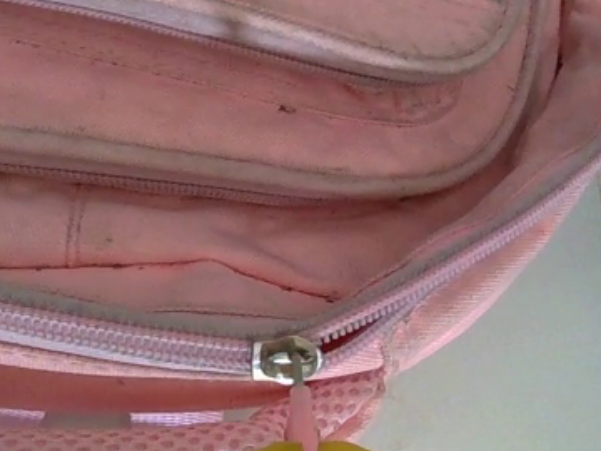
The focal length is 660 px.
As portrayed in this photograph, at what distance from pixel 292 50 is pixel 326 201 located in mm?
39

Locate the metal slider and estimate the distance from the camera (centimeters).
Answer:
[286,361], 12.4 centimeters

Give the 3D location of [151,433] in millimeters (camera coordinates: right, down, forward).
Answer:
(-32, 44, 138)

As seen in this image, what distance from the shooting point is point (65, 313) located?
121 mm

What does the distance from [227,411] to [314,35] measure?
0.305 ft

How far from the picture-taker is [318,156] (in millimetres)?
166

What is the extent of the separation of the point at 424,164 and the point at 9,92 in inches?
4.12

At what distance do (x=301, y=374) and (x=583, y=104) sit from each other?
0.391 ft

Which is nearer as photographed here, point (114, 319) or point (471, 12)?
point (114, 319)

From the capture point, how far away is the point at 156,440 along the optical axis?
0.447 feet

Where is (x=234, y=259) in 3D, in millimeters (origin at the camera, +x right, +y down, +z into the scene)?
(-15, 8, 150)

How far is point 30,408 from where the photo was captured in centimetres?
14.4

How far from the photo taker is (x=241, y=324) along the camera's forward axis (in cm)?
13.0

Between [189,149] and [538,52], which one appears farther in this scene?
[538,52]

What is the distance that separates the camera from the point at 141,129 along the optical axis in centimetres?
15.0

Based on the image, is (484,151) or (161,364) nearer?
(161,364)

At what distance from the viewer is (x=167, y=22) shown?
15.5cm

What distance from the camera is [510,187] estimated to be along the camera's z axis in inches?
6.51
